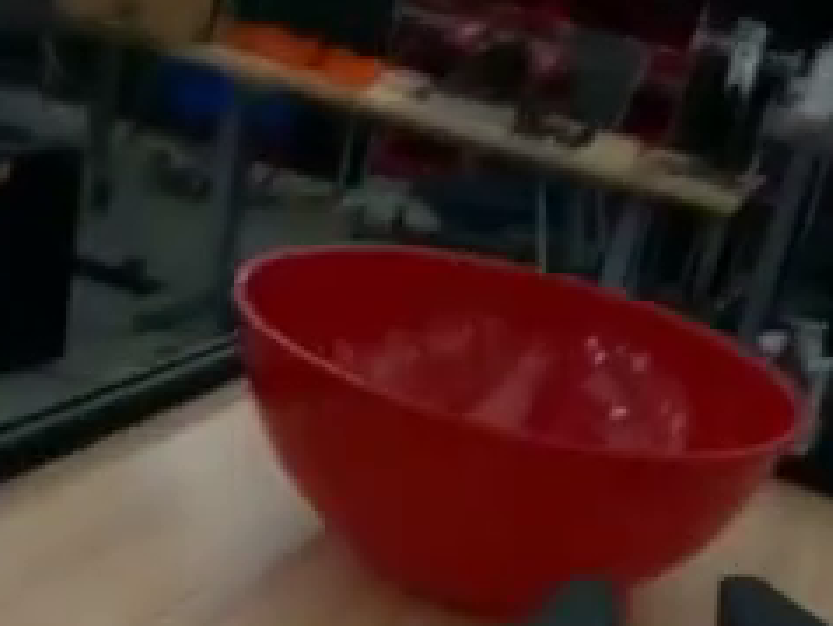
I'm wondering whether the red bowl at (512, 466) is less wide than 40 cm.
Yes
